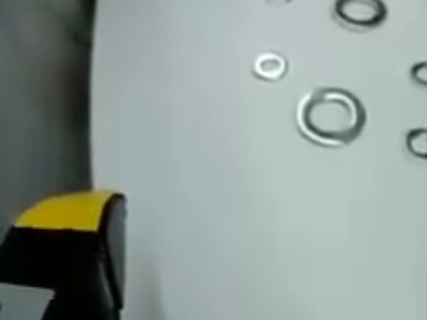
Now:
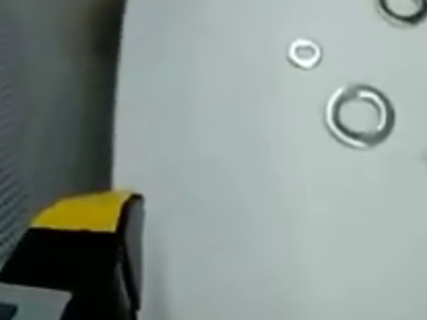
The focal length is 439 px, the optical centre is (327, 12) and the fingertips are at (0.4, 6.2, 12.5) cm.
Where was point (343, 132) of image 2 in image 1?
[315, 133]
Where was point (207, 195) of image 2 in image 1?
[189, 206]
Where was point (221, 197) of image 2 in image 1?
[203, 207]
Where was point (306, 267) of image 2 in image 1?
[295, 266]
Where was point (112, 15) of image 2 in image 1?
[81, 67]
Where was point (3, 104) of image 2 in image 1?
out of view
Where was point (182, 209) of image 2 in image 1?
[166, 223]
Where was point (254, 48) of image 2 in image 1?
[220, 67]
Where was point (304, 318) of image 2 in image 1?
[299, 317]
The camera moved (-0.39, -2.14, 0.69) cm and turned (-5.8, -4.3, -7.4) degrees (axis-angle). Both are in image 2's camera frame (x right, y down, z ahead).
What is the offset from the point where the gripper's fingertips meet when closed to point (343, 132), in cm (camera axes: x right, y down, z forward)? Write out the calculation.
Match in image 1: (315, 133)
Lens distortion: small
Corrected for the turn = (315, 133) rotated by (5.8, 4.3, 7.4) degrees = (335, 86)
Shift in y = 86 - 132 = -46 px
Pixels from centre = 86 - 12 = 74 px
Depth = (focal length * move down - pixels from centre * move ahead) / shift = (439 * (-2.14) - 74 * 0.69) / (-46) = (-939.46 - 51.06) / (-46) = -990.52 / (-46) = 21.5 cm
Right of the camera ≈ 0.8 cm
Down from the camera ≈ 6.1 cm
Offset = (right, down, depth) - fingertips = (0.8, 6.1, 21.5) - (0.4, 6.2, 12.5) = (0.4, -0.1, 9.0) cm
Between the fingers? no
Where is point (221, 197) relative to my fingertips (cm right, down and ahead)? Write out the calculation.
Match in image 1: (203, 207)
Lens distortion: large, but it mostly cancels out here
Corrected for the turn = (203, 207) rotated by (5.8, 4.3, 7.4) degrees = (222, 139)
Shift in y = 139 - 197 = -58 px
Pixels from centre = 139 - 12 = 127 px
Depth = (focal length * move down - pixels from centre * move ahead) / shift = (439 * (-2.14) - 127 * 0.69) / (-58) = (-939.46 - 87.63) / (-58) = -1027.09 / (-58) = 17.7 cm
Right of the camera ≈ -4.7 cm
Down from the camera ≈ 8.2 cm
Offset = (right, down, depth) - fingertips = (-4.7, 8.2, 17.7) - (0.4, 6.2, 12.5) = (-5.1, 2.0, 5.2) cm
Between the fingers? no
